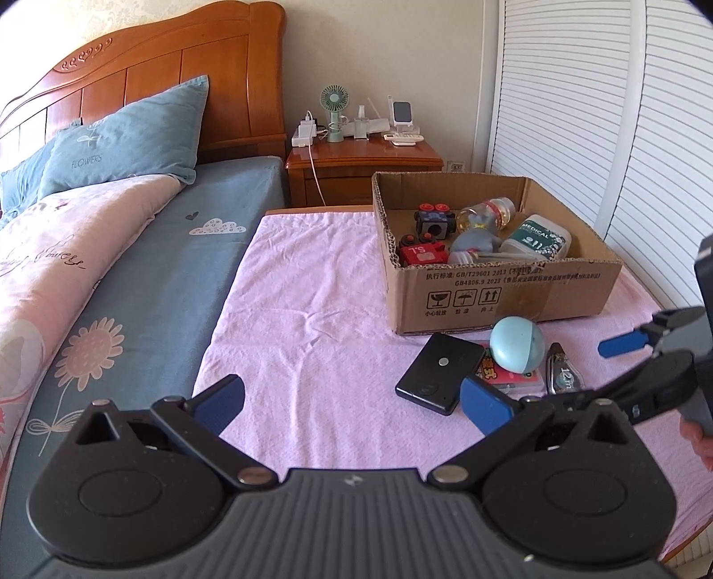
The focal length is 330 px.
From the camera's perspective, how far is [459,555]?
3.8 centimetres

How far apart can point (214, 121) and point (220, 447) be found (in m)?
1.186

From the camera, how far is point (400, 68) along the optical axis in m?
1.049

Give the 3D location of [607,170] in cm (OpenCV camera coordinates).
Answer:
(62.3, -31.3, 58.8)

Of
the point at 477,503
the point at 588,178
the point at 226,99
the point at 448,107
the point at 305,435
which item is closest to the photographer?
the point at 477,503

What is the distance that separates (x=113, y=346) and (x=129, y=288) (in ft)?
0.472

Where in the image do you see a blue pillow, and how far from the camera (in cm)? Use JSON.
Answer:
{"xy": [129, 134], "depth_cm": 75.0}

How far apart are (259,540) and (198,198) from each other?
2.912 ft

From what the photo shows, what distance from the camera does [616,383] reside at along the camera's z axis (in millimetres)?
149

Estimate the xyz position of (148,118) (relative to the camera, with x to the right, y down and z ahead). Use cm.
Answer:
(-62.5, -55.3, 76.6)

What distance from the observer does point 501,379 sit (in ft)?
0.810

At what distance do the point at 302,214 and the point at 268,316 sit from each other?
0.730 feet

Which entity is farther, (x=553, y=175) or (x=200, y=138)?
(x=200, y=138)

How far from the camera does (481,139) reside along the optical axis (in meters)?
1.226

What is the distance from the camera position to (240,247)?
600mm

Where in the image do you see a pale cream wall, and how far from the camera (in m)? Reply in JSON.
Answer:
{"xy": [392, 54], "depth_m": 1.007}

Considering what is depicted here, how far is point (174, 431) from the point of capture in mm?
72

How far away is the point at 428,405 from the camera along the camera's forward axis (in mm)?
233
